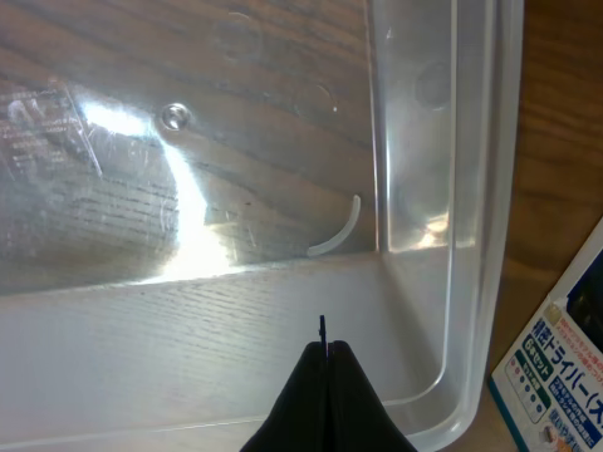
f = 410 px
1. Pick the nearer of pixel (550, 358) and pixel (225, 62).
Pixel (225, 62)
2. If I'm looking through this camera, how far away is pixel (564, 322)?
~195 millimeters
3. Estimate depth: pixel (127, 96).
~176 millimeters
